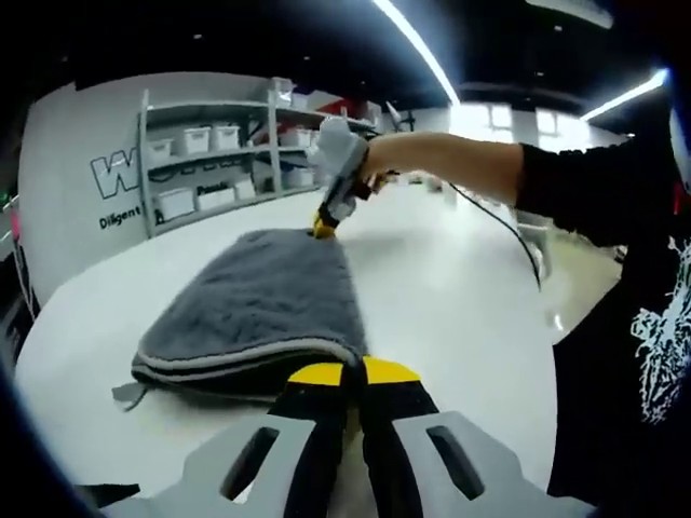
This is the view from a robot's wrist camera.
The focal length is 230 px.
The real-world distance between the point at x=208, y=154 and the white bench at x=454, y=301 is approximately 90 in.
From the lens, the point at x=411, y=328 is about 7 in away.
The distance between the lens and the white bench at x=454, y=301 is 8 in.
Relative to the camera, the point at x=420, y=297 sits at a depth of 9 in.
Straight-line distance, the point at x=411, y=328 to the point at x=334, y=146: 9 in.
